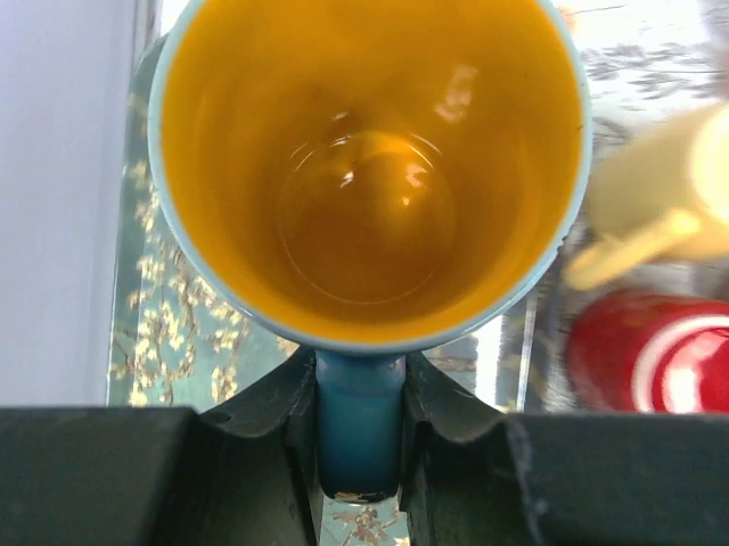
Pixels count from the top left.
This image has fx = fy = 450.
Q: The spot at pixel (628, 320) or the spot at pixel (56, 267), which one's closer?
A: The spot at pixel (628, 320).
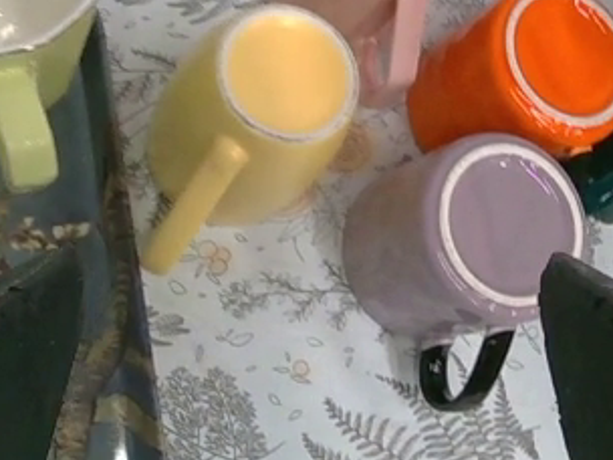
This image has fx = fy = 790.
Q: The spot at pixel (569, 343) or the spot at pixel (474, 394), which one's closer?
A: The spot at pixel (569, 343).
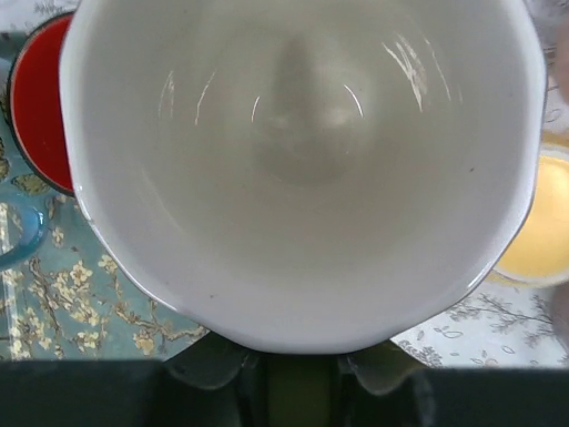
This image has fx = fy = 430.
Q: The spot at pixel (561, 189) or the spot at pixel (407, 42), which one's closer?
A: The spot at pixel (407, 42).
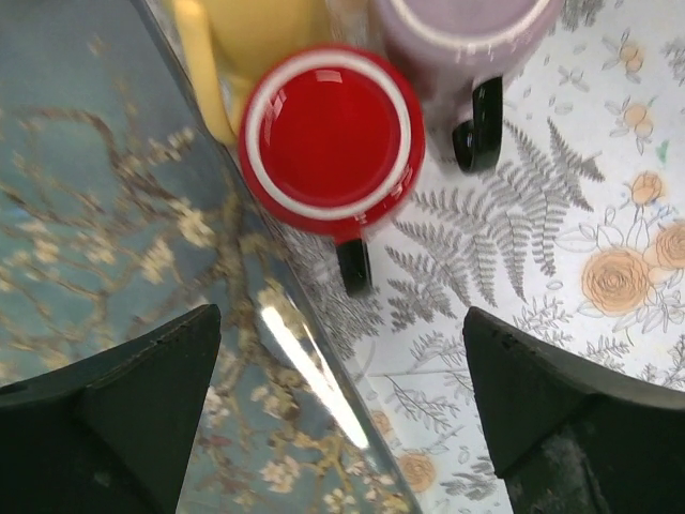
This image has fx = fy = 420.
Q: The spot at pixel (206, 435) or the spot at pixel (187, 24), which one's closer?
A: The spot at pixel (187, 24).
